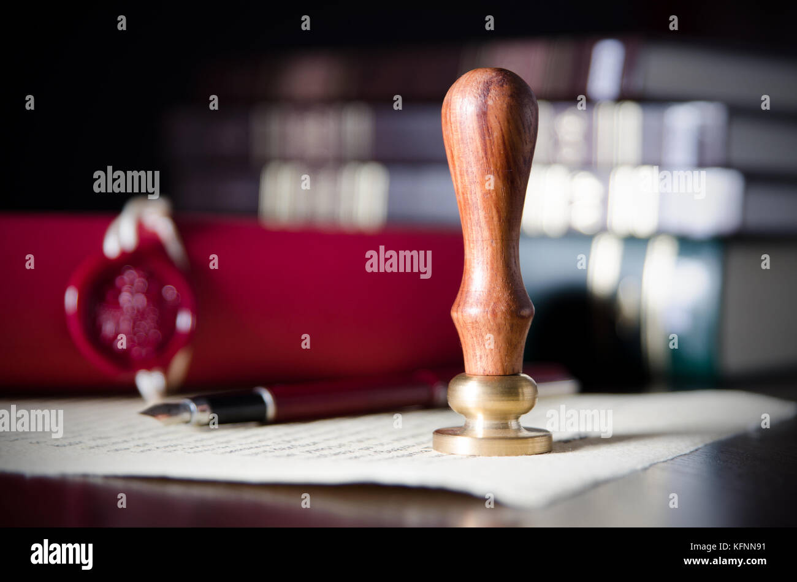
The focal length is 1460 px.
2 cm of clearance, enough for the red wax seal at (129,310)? no
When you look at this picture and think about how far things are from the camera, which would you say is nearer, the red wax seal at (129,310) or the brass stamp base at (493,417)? Going with the brass stamp base.
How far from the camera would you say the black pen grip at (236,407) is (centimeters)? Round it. It's roughly 35 cm from the lens.
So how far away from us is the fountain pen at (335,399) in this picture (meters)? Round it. Roughly 0.37 m.
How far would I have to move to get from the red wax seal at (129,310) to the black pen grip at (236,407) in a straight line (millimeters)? 65 mm
